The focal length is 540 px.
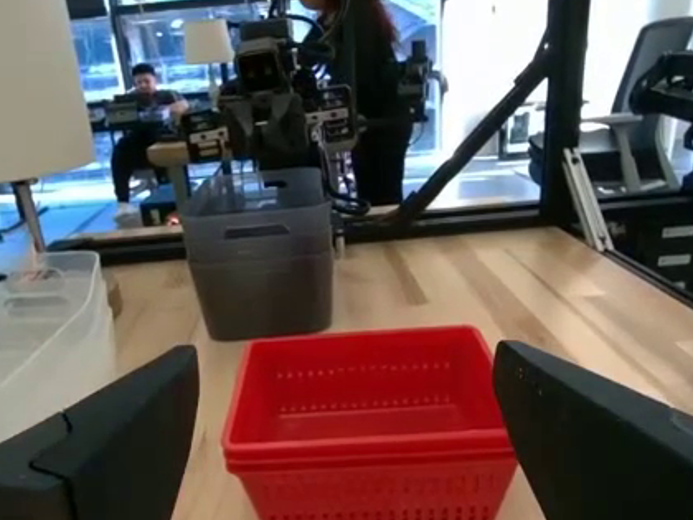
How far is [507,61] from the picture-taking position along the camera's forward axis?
4.168 metres

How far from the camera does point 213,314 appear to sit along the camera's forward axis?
0.500m

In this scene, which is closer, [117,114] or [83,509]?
[83,509]

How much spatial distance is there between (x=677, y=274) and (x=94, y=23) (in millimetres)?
4521

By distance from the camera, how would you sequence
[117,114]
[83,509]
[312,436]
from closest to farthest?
[83,509], [312,436], [117,114]

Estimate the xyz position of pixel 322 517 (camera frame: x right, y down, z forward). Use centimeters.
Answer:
(-1.3, 13.9, 28.3)

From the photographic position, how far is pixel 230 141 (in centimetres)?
55.7

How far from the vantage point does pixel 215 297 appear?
493 millimetres

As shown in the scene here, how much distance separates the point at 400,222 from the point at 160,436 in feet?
2.315

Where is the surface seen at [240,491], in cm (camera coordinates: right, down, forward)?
(-6.7, 14.4, 32.4)

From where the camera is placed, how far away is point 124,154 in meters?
3.276

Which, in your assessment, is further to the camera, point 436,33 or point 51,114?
point 436,33

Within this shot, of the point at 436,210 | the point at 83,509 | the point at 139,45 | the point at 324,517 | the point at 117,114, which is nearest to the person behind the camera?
the point at 83,509

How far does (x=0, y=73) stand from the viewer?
0.445 m

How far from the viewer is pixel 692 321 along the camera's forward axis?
20.10 inches

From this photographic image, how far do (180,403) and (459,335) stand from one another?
0.293 m

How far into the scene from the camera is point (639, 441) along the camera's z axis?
2.76 inches

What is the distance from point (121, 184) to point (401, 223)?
2.986 meters

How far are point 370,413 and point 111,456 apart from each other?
0.321 meters

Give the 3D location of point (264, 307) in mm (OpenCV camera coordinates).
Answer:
(-79, 45, 502)

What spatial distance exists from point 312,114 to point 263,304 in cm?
21.5

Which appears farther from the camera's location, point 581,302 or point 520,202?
point 520,202

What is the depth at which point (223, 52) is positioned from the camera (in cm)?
302.7
